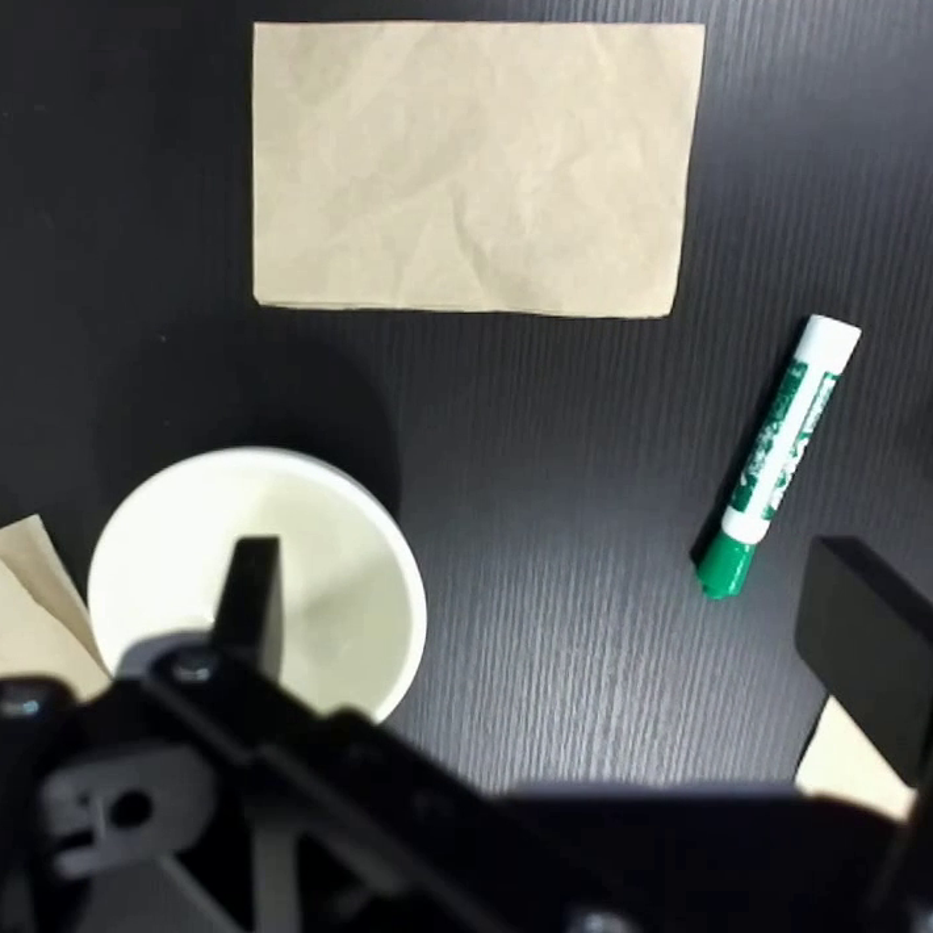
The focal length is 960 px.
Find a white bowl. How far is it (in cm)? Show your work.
Position in the image: (247, 490)
Edges: (100, 537), (424, 607)
Apparent span = √((424 − 100)² + (607 − 537)²) = 331 px
Physical span ≈ 12.7 cm
Depth = focal length × physical span / apparent span = 960 × 12.7 / 331 = 36.8 cm
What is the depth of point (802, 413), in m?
0.370
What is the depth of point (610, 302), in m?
0.379
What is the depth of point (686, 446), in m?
0.395
